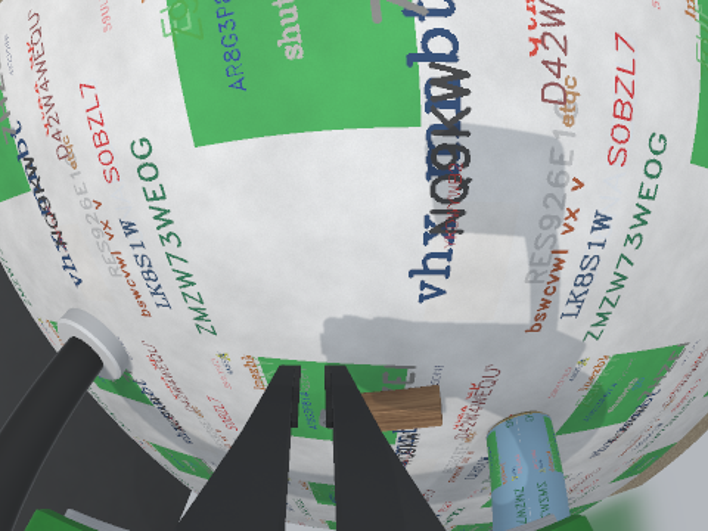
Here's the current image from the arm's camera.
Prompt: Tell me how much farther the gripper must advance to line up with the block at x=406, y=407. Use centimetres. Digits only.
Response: 5.7

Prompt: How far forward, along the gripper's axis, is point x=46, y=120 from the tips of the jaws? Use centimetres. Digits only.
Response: 7.4

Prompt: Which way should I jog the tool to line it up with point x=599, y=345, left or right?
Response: right

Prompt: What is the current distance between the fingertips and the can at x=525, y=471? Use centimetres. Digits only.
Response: 20.9

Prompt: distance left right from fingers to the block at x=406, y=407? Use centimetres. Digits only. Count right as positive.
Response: 6.7

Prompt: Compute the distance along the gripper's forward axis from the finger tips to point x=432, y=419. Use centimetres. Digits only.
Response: 5.4

